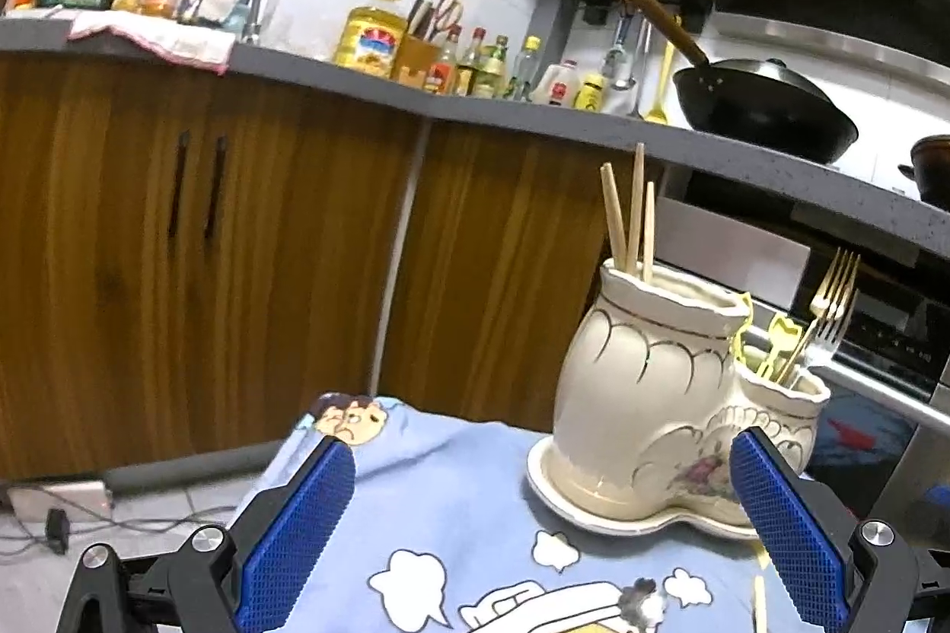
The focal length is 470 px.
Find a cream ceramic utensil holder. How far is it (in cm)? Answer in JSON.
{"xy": [655, 396], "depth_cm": 21.6}
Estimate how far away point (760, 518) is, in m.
0.091
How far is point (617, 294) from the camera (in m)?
0.228
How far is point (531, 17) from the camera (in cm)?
123.0
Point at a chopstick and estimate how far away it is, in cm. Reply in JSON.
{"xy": [609, 173], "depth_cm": 22.1}
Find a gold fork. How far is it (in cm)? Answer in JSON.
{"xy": [833, 294], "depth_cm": 30.5}
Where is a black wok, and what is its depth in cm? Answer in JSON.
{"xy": [753, 101], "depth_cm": 63.0}
